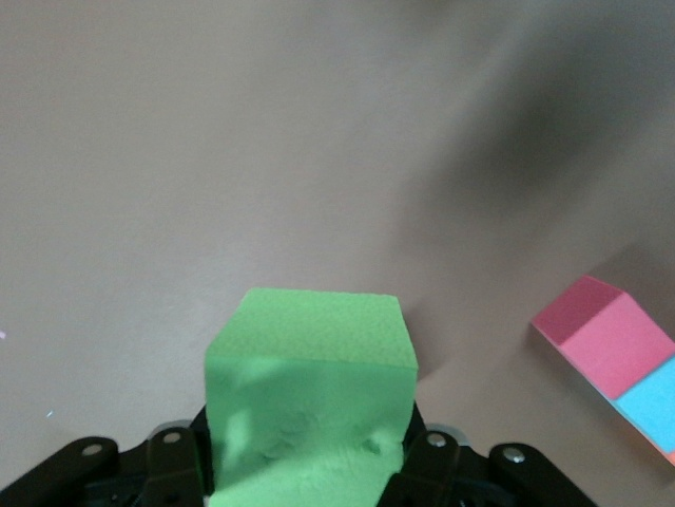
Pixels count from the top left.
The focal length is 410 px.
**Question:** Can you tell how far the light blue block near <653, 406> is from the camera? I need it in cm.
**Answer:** 29.9 centimetres.

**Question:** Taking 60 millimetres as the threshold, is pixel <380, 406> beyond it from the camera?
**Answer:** Yes.

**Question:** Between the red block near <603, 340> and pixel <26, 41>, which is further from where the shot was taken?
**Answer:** Pixel <26, 41>.

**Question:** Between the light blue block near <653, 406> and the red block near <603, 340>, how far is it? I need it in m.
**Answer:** 0.064 metres.

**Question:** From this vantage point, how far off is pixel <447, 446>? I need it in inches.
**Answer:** 4.4 inches.

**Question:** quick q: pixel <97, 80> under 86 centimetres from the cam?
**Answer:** Yes.

